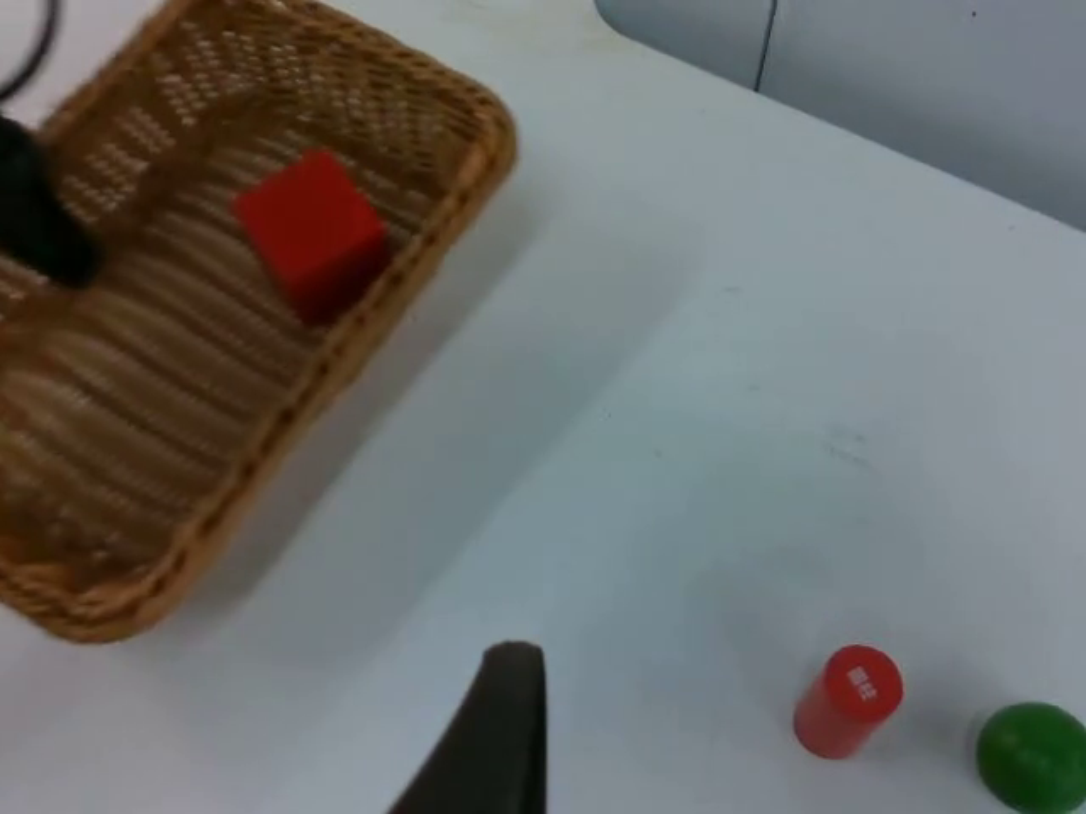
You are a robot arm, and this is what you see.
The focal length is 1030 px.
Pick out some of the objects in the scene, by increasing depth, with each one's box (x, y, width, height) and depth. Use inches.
red cylinder: [794, 644, 110, 116], 15.4 in
green ball: [976, 702, 110, 112], 15.8 in
red cube: [234, 149, 155, 177], 19.3 in
wicker basket: [0, 0, 516, 641], 20.1 in

